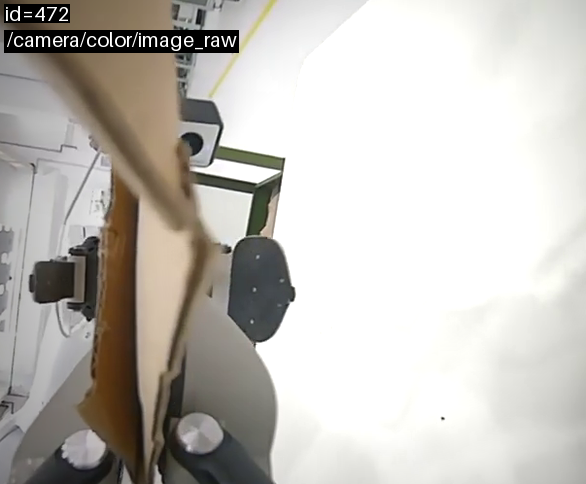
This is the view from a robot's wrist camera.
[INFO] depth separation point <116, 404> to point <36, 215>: 6.140 meters
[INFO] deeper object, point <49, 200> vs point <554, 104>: point <49, 200>
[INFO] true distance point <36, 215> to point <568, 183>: 7.087 meters
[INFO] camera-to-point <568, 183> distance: 0.290 meters
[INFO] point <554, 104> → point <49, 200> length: 7.042 meters
